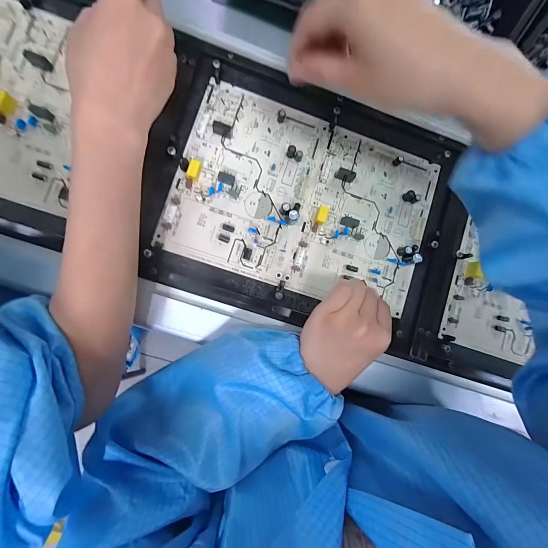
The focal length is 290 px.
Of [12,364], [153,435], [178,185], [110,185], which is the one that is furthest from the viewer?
[178,185]

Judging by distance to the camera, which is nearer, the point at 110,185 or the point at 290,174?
the point at 110,185

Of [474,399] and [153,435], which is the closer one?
[153,435]

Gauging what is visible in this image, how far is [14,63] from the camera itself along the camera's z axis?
29.3cm

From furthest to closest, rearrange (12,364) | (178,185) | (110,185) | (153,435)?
1. (178,185)
2. (153,435)
3. (110,185)
4. (12,364)

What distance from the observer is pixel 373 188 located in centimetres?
33.7

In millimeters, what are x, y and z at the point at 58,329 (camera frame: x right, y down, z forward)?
(-152, 39, 200)

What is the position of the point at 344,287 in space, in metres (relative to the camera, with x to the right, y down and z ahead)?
(0.061, 0.012, 0.249)

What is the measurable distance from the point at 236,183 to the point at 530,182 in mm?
247

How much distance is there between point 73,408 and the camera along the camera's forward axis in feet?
0.636

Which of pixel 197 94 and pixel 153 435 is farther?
pixel 197 94

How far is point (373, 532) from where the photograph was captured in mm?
184

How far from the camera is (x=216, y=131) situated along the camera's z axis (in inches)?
12.46

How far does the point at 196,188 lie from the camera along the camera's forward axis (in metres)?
0.312

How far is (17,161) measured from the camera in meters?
0.290

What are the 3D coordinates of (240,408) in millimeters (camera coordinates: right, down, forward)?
(-29, 115, 243)

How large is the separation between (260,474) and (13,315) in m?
0.240

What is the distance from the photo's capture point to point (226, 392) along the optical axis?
24.4cm

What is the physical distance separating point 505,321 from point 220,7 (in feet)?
1.623

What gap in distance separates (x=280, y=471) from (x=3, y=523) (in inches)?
7.46

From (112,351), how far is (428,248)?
0.339 metres

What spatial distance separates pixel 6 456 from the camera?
0.149 m
